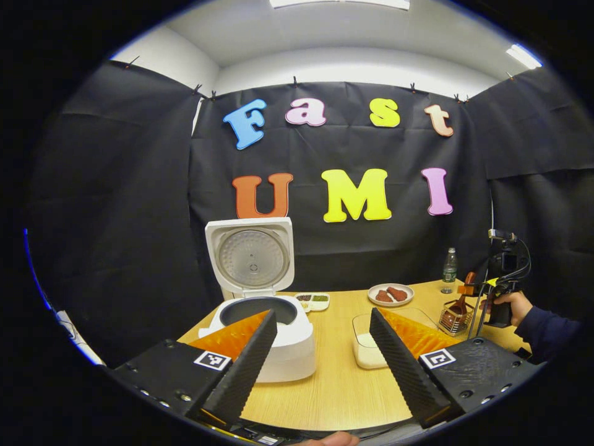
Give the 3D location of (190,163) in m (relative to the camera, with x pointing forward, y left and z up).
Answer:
(0.932, 0.601, 0.369)

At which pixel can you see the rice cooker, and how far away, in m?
[290, 350], 0.267 m

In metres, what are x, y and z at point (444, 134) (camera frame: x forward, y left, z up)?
(0.806, -0.841, 0.615)

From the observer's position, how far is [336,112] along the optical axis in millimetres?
903

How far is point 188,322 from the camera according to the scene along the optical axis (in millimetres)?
780

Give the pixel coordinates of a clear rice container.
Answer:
(367, 346)

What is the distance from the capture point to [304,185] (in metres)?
0.943

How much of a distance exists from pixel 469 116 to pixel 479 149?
1.036 feet

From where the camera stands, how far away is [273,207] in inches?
37.59

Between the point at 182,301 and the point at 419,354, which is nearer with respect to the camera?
the point at 419,354

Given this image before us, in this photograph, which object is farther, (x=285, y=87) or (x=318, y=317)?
(x=285, y=87)

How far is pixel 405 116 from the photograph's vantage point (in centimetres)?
85.5

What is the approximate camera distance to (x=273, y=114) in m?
0.921

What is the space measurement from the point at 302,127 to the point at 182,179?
2.266ft

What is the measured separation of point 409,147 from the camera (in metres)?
0.860

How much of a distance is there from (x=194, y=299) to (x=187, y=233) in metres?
0.382

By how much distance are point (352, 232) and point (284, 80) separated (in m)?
1.108

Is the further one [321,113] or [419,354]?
[321,113]

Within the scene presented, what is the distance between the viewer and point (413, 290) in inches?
25.97
